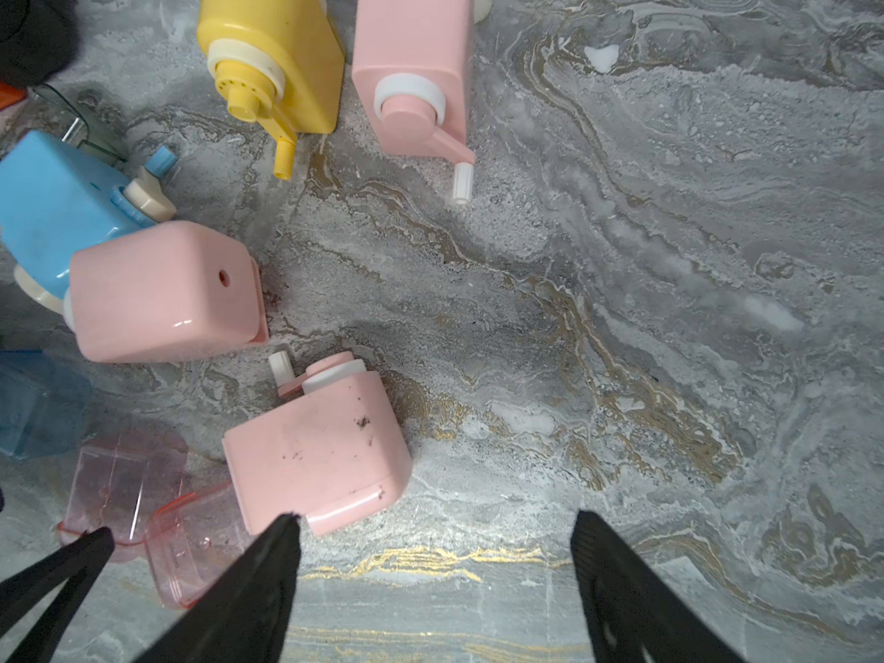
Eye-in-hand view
Query: Is the pink pencil sharpener seen at (x=318, y=459) beyond where the jaws end up after a 4.9 inches advance along their pointing direction? Write 1 for yes and 0 for no.
Result: 0
Query: Am I to the right of the pink pencil sharpener seen at (x=318, y=459), meaning I should slide left? Write 1 for yes and 0 for no.
Result: 1
